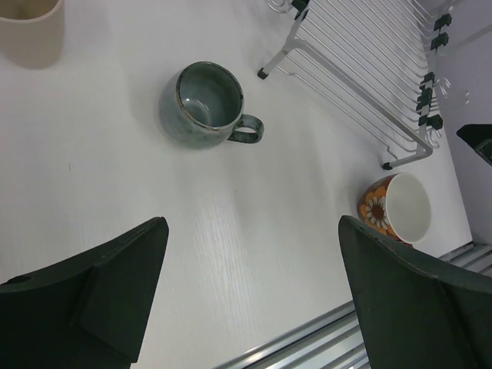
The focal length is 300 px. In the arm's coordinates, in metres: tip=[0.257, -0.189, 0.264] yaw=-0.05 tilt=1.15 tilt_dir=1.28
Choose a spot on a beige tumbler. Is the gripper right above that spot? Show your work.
Beige tumbler: pixel (31, 23)
Going straight down, the gripper lands at: (158, 239)
Gap right in the image ~ -0.134 m
Gap up in the image ~ 0.171 m
Image right, in the arm's axes = (cos(yaw), sin(yaw)) = (cos(-0.05), sin(-0.05)) = (0.999, -0.050)
Image up, in the arm's axes = (-sin(yaw), cos(yaw)) = (0.050, 0.999)
Move = gap right * image right + gap up * image up = -0.134 * (0.999, -0.050) + 0.171 * (0.050, 0.999) = (-0.125, 0.178) m
Goal = tip + move = (0.257, -0.189) + (-0.125, 0.178) = (0.132, -0.011) m
Distance to move = sqrt((-0.125)**2 + 0.178**2) = 0.218 m
Lined up (within 0.02 m)? 0.218 >= 0.02, so no
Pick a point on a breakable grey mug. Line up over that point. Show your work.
Breakable grey mug: pixel (202, 99)
Going straight down, the gripper lands at: (158, 239)
Gap right in the image ~ 0.036 m
Gap up in the image ~ 0.176 m
Image right, in the arm's axes = (cos(yaw), sin(yaw)) = (cos(-0.05), sin(-0.05)) = (0.999, -0.050)
Image up, in the arm's axes = (-sin(yaw), cos(yaw)) = (0.050, 0.999)
Move = gap right * image right + gap up * image up = 0.036 * (0.999, -0.050) + 0.176 * (0.050, 0.999) = (0.045, 0.174) m
Goal = tip + move = (0.257, -0.189) + (0.045, 0.174) = (0.302, -0.015) m
Distance to move = sqrt(0.045**2 + 0.174**2) = 0.180 m
Lined up to begin with (within 0.02 m)? 0.180 >= 0.02, so no
